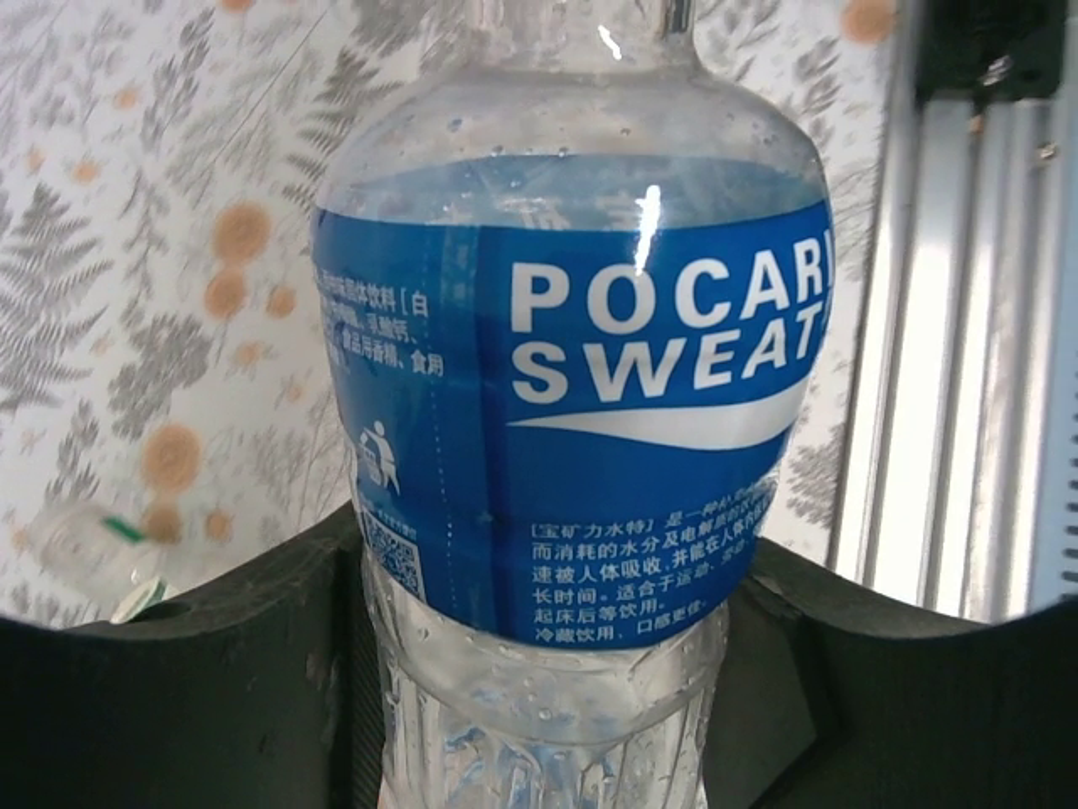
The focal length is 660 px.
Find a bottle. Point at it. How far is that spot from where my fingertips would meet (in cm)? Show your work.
Where the fingertips would meet: at (538, 489), depth ~ 14.9 cm
Bottle: at (575, 248), depth ~ 5.7 cm
Forward = object depth - fingertip depth = 5.7 - 14.9 = -9.2 cm
Right of the fingertips ~ 0.2 cm
Down from the fingertips ~ -3.2 cm
Straight-line distance = sqrt(forward**2 + right**2 + down**2) = sqrt((-9.2)**2 + 0.2**2 + (-3.2)**2) = 9.7 cm
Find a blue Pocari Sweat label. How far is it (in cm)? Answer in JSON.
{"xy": [570, 403], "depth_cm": 6.2}
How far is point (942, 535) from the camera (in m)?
0.33
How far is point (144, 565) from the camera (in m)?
0.34
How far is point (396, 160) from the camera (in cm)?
6.9
